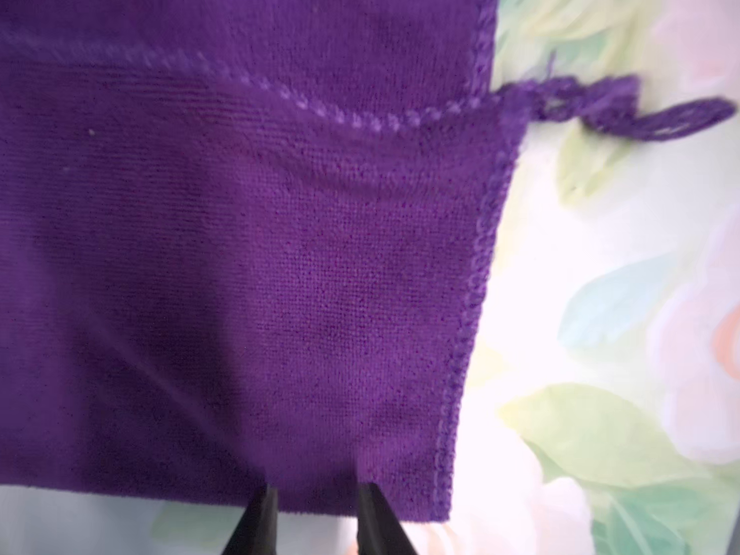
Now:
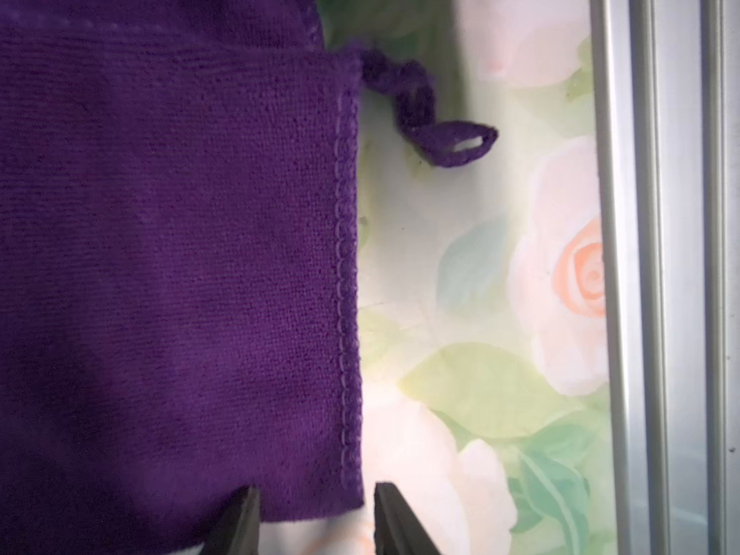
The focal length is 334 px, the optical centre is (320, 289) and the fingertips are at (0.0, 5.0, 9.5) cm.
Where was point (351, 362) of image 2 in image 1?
[454, 396]
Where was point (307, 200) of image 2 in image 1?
[442, 247]
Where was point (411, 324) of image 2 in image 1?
[522, 355]
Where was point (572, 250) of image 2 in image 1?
out of view
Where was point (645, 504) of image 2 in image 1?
out of view
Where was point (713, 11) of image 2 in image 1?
out of view
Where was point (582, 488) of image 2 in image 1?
[680, 552]
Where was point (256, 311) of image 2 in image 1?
[371, 344]
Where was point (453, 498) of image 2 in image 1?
[528, 522]
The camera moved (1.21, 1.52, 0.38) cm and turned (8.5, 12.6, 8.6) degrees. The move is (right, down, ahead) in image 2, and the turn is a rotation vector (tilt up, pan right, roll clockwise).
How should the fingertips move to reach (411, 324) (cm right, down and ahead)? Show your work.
Match in image 1: (522, 355)
Lens distortion: small
Corrected for the turn = (522, 355) rotated by (-8.5, -12.6, -8.6) degrees = (447, 375)
Disparity in y = 375 - 324 = 51 px
Pixels from centre = 375 - 289 = 86 px
Depth = (focal length * move down - pixels from centre * move ahead) / disparity = (334 * 1.52 - 86 * 0.38) / 51 = (507.68 - 32.68) / 51 = 475 / 51 = 9.3 cm
Right of the camera = (x - centre x) * depth / focal length = (411 - 320) * 9.3 / 334 = 2.5 cm
Down from the camera = (y - centre y) * depth / focal length = (324 - 289) * 9.3 / 334 = 1.0 cm
From the fingertips = (right, down, depth) - fingertips = (2.5, 1.0, 9.3) - (0.0, 5.0, 9.5) = (2.5, -4.0, -0.2) cm
Between the fingers? no
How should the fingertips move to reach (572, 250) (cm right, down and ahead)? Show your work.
Match in image 1: out of view, so can't triangulate
Estimated depth ~ 10.7 cm
Right of the camera = (x - centre x) * depth / focal length = (572 - 320) * 10.7 / 334 = 8.1 cm
Down from the camera = (y - centre y) * depth / focal length = (250 - 289) * 10.7 / 334 = -1.2 cm
From the fingertips = (right, down, depth) - fingertips = (8.1, -1.2, 10.7) - (0.0, 5.0, 9.5) = (8.1, -6.2, 1.2) cm
Between the fingers? no
